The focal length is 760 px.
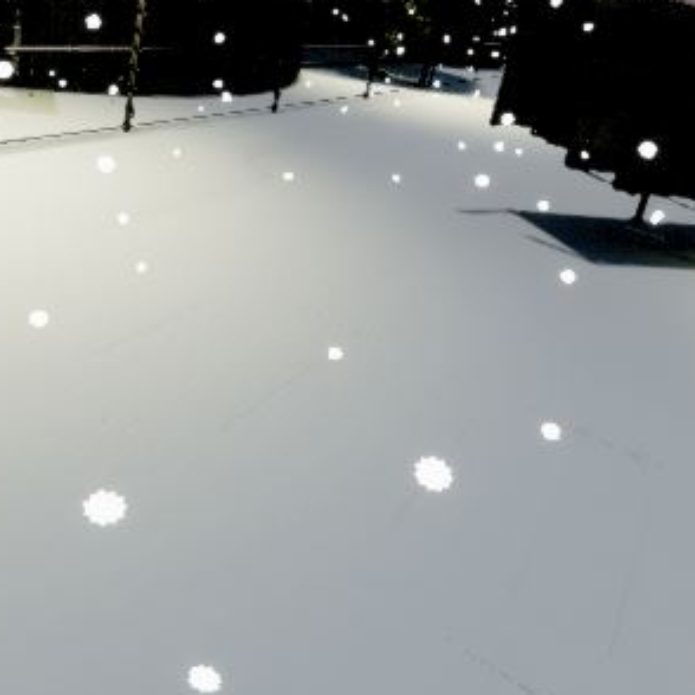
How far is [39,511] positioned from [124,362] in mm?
1882

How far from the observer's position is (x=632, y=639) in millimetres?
5260

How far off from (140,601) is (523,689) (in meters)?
2.11

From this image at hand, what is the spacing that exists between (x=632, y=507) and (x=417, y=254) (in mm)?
4817

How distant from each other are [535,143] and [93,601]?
1819cm

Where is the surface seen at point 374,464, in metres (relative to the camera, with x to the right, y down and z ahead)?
(0.16, 0.82, 6.10)

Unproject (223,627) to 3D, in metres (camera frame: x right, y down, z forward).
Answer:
(-0.71, 1.47, 4.45)

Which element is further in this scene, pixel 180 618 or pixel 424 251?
pixel 424 251

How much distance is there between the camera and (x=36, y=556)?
14.7 ft

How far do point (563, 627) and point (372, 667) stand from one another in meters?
1.32

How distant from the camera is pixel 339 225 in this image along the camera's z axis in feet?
35.5

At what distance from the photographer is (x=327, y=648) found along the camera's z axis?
454 cm

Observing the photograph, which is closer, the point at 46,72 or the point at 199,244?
the point at 199,244

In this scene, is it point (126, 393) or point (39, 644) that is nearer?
point (39, 644)

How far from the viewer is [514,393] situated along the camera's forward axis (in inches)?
300

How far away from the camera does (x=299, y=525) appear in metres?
5.28

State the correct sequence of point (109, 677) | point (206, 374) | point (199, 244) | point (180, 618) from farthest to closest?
point (199, 244) → point (206, 374) → point (180, 618) → point (109, 677)

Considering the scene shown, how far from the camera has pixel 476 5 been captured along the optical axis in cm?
3158

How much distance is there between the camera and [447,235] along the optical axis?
11.5 m

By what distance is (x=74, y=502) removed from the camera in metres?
4.91

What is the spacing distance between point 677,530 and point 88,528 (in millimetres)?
4265

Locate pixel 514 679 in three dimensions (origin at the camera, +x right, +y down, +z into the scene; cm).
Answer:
(84, 171, 473)

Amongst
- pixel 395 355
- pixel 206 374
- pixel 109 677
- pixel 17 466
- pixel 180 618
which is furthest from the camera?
pixel 395 355
